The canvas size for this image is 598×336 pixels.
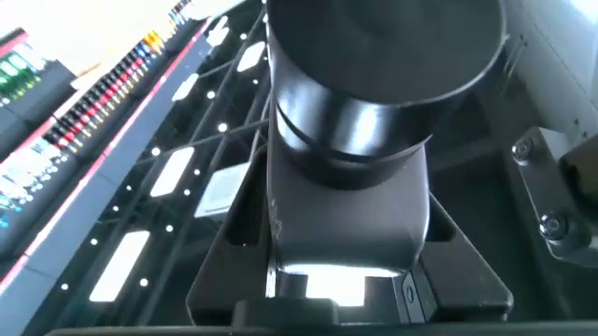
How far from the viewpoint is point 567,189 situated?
0.206 m

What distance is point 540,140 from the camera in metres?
0.232

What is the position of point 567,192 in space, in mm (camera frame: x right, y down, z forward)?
(183, 19, 205)

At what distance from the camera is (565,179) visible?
0.689ft

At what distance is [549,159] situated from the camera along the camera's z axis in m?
0.222

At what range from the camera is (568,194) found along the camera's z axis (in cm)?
20.4

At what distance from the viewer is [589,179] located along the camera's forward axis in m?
0.202

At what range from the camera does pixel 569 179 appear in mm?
211

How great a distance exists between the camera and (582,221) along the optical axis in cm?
19.2

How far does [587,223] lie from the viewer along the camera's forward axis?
0.623ft
